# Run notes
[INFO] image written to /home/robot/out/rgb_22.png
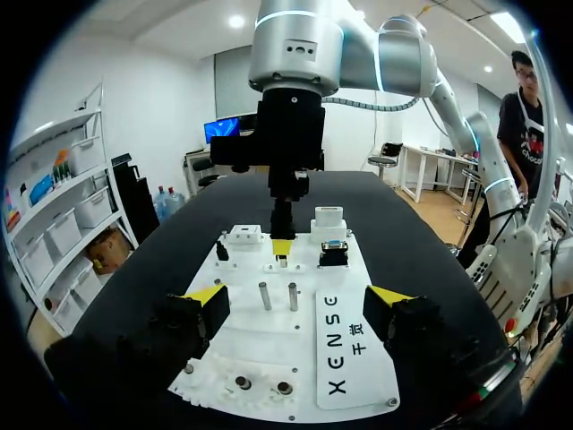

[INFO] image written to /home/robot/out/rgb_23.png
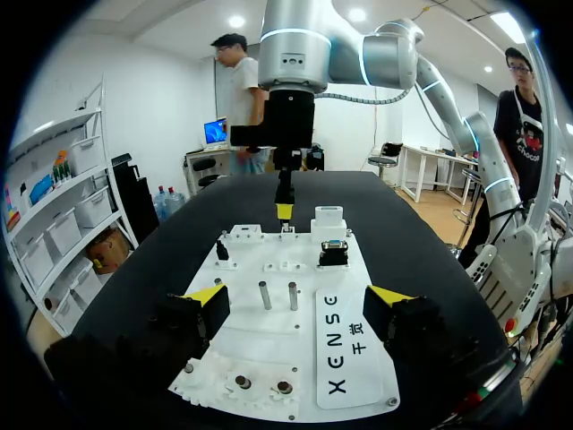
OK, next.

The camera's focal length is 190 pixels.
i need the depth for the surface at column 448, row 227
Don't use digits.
One hundred seventy centimetres.
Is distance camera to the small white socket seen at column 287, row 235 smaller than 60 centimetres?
Yes.
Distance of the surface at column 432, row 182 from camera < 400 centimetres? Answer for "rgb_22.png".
Yes.
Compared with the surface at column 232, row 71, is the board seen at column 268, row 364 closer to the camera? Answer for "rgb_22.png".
Yes.
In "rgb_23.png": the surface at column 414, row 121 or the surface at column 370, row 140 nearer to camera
The surface at column 414, row 121.
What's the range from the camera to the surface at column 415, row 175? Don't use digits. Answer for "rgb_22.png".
Two hundred sixty centimetres.
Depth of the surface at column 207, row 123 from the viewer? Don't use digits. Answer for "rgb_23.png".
Two hundred fifty-seven centimetres.
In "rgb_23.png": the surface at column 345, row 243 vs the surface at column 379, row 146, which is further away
The surface at column 379, row 146.
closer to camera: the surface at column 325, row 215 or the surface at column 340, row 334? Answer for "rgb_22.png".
The surface at column 340, row 334.
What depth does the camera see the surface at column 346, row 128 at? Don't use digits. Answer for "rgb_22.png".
Two hundred seventy-four centimetres.
